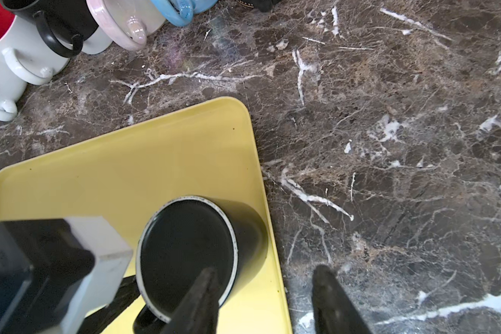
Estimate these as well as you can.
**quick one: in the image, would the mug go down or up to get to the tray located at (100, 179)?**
up

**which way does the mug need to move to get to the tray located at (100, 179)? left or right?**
left

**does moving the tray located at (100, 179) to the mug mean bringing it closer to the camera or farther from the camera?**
closer

